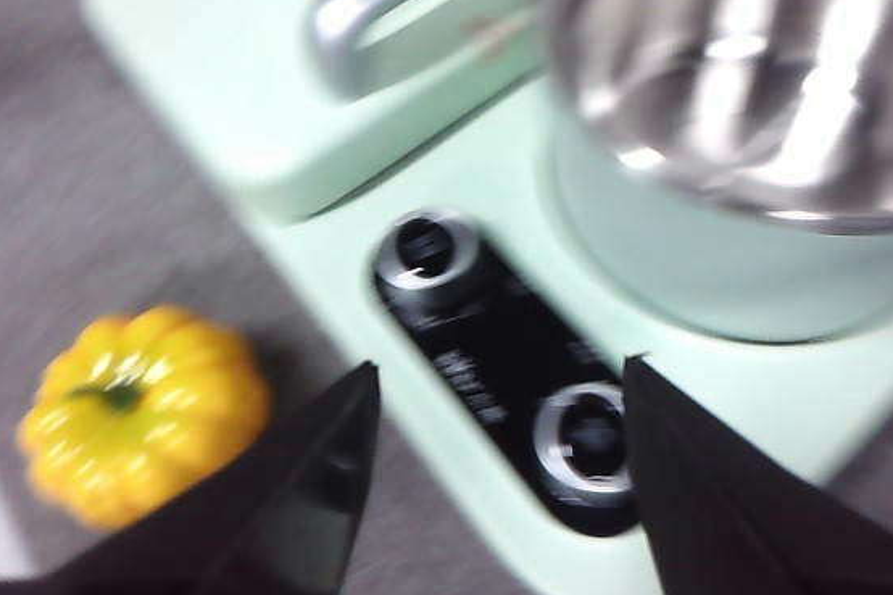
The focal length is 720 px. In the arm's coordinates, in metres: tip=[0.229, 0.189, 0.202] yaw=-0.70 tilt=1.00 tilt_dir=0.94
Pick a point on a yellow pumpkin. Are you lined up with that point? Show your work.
Yellow pumpkin: pixel (157, 395)
Spot straight below the gripper: (537, 541)
Gap right in the picture ~ -0.135 m
Gap up in the picture ~ 0.048 m
Picture right, in the arm's axes = (cos(yaw), sin(yaw)) = (cos(-0.70), sin(-0.70)) = (0.765, -0.644)
Picture up, in the arm's axes = (-sin(yaw), cos(yaw)) = (0.644, 0.765)
Move = gap right * picture right + gap up * picture up = -0.135 * (0.765, -0.644) + 0.048 * (0.644, 0.765) = (-0.072, 0.124) m
Goal = tip + move = (0.229, 0.189) + (-0.072, 0.124) = (0.157, 0.313) m
Distance to move = sqrt((-0.072)**2 + 0.124**2) = 0.143 m
Lined up (within 0.02 m)? 0.143 >= 0.02, so no
